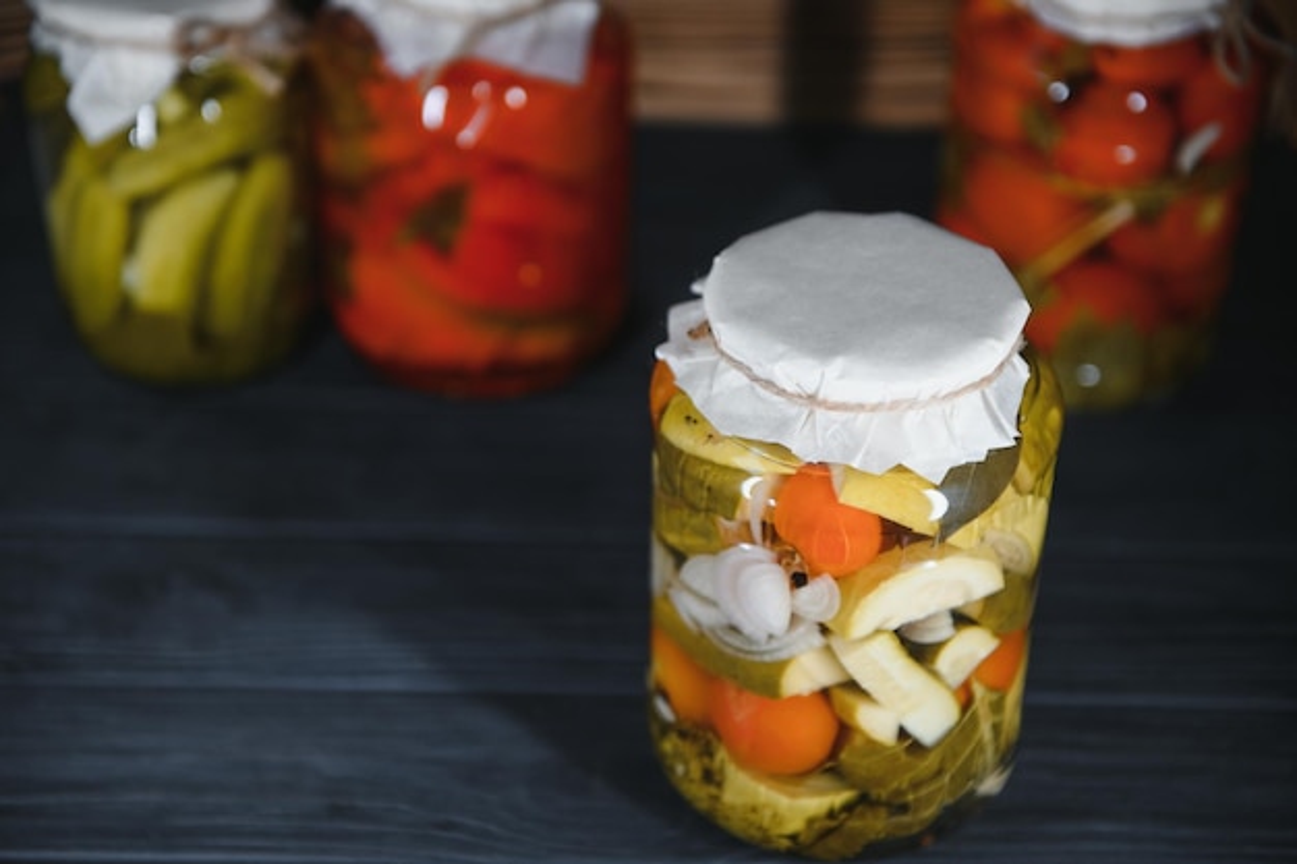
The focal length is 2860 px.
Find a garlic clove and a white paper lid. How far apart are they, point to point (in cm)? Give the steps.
Garlic clove: at (755, 597), depth ~ 70.5 cm
White paper lid: at (856, 344), depth ~ 68.6 cm
Difference in the image plane ~ 6.6 cm
Depth difference = 70.5 - 68.6 = 1.9 cm
Straight-line distance = sqrt(difference in the image plane**2 + depth difference**2) = sqrt(6.6**2 + 1.9**2) = 6.9 cm
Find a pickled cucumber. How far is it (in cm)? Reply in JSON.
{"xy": [751, 668], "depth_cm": 72.1}
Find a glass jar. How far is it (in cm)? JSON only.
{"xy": [848, 531], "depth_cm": 69.4}
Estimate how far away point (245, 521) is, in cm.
88.6
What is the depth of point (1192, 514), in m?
0.886
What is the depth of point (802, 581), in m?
0.702
